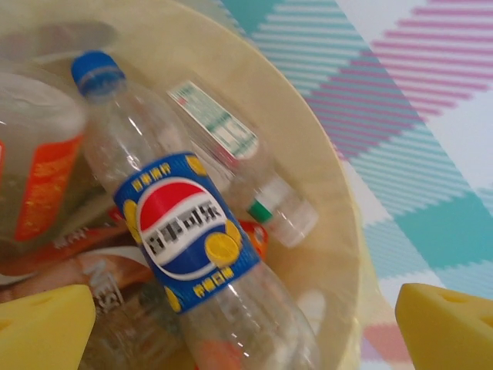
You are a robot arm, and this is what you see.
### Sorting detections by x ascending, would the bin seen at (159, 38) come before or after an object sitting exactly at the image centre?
Before.

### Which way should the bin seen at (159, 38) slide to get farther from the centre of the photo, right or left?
Left.

